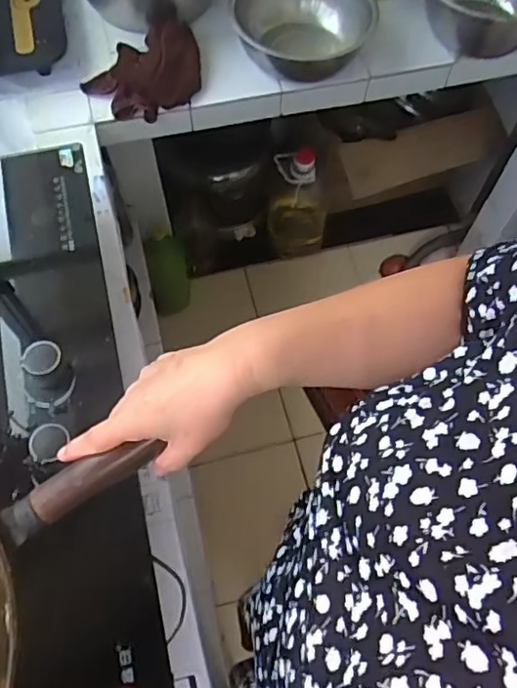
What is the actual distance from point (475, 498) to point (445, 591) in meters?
0.044

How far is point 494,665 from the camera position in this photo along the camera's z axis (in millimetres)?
223

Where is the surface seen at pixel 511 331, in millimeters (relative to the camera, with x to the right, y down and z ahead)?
(130, -7, 301)

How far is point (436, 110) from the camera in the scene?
4.465 ft

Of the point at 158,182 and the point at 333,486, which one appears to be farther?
the point at 158,182

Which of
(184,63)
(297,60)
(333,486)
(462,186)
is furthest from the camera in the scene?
(462,186)

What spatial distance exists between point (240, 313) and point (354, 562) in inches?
55.81

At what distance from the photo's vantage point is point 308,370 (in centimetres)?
40.1

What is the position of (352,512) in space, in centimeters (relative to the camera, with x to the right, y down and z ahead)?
(5.1, 9.1, 32.2)

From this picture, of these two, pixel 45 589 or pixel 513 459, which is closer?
pixel 513 459

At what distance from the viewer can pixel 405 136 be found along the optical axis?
1355mm

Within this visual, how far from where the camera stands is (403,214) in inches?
65.31

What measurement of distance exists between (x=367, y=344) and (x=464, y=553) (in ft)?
0.585

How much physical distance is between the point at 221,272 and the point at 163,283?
0.186 meters

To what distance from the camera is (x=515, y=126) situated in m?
1.403

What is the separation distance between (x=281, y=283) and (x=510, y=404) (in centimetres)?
141.2

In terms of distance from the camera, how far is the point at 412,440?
31.6 centimetres

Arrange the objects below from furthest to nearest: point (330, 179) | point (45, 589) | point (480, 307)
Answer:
1. point (330, 179)
2. point (45, 589)
3. point (480, 307)

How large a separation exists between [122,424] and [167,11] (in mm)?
798

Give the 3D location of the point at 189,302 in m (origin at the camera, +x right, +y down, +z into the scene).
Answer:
(-0.192, -0.117, 1.639)

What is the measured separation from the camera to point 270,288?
5.535ft

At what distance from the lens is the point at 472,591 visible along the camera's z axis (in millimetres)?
232

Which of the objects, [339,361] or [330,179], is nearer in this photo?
[339,361]
